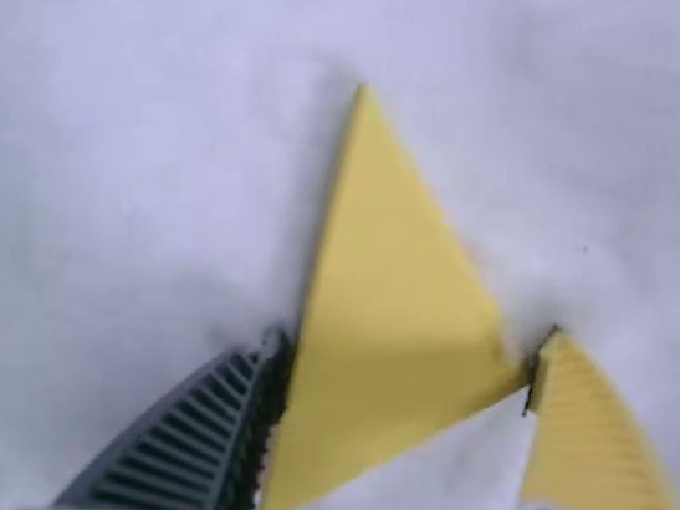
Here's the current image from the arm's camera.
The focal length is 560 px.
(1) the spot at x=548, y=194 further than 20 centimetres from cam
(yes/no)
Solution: no
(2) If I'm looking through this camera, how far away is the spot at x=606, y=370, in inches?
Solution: 5.1
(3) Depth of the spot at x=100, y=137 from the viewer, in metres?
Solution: 0.107
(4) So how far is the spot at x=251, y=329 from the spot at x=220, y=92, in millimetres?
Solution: 50
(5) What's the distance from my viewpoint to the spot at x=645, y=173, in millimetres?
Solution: 113
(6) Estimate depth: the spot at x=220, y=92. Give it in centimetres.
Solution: 10.5
